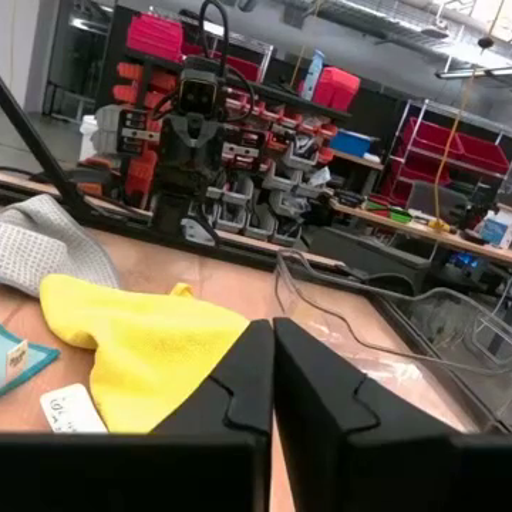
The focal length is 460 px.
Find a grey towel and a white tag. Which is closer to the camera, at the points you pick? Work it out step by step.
Grey towel: at (17, 243), depth ≈ 50.3 cm
White tag: at (68, 406), depth ≈ 32.5 cm
Comparison: 32.5 < 50.3
Answer: white tag
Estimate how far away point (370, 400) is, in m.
0.066
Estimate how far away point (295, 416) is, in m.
0.081
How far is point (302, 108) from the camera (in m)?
2.313
